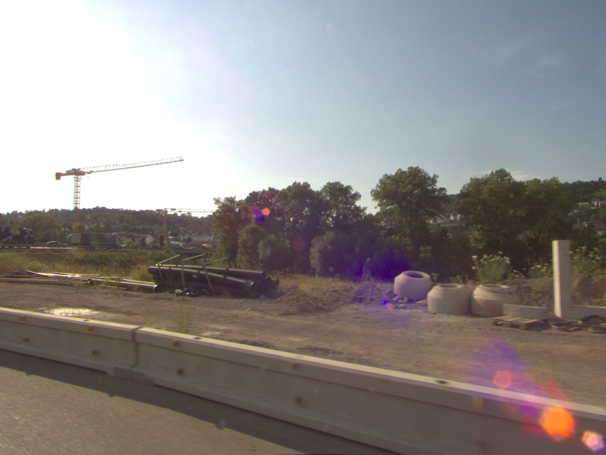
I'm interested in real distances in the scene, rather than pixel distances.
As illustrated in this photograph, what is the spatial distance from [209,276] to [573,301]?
1206 cm

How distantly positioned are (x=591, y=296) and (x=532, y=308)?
5.06ft

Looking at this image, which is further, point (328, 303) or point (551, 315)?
point (328, 303)

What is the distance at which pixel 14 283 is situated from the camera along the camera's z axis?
18.5 m

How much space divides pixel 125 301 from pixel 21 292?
16.3ft

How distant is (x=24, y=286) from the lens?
17275 millimetres

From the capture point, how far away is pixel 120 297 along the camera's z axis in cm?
1396

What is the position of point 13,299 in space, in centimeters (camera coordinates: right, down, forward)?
(-941, 225, 1252)

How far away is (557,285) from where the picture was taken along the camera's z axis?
29.3 feet

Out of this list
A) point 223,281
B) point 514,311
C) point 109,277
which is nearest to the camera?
point 514,311

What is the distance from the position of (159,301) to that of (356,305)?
6.46 m

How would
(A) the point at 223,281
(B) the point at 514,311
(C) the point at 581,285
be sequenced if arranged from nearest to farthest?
(B) the point at 514,311 → (C) the point at 581,285 → (A) the point at 223,281

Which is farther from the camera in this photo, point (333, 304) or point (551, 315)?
point (333, 304)

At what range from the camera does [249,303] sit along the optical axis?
12246 millimetres

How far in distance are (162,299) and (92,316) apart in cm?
351

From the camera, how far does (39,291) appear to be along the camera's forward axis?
1517cm

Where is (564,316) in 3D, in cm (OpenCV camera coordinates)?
(622, 202, 855)

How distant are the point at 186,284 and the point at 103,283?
5550 mm

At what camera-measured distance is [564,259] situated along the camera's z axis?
8.69 metres

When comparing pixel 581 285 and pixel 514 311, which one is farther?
pixel 581 285

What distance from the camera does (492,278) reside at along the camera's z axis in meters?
11.8

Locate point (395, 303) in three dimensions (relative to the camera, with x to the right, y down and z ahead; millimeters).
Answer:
(3043, 2403, 12027)

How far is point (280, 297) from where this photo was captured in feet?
46.1
